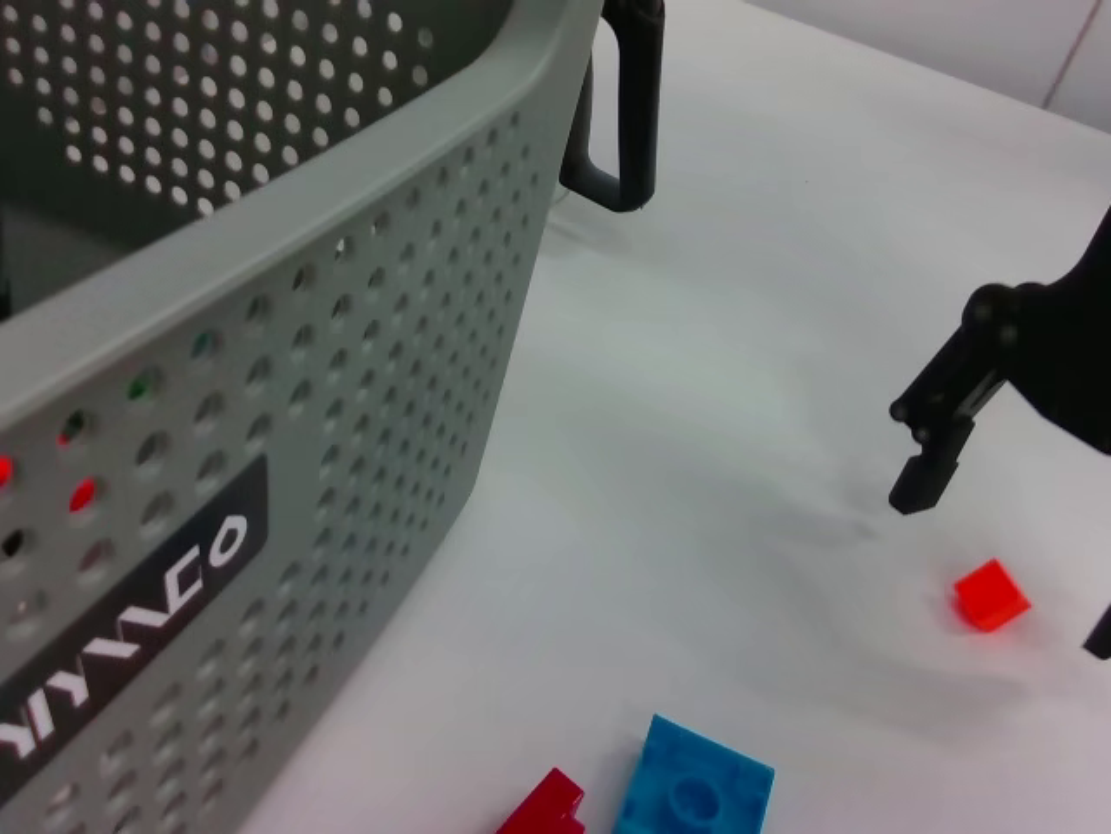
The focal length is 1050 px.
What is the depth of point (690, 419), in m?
0.373
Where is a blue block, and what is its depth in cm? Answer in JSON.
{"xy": [691, 786], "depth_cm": 25.1}
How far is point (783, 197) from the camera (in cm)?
52.3
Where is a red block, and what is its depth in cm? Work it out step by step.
Location: (990, 598)
Edge pixels: (962, 616), (1012, 582)
Span in the image = √((1012 - 962)² + (616 - 582)²) = 60 px
Real span ≈ 1.8 cm
Depth = focal length · real span / span in the image = 1050 · 1.8 / 60 = 31.5 cm
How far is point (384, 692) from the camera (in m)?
0.264
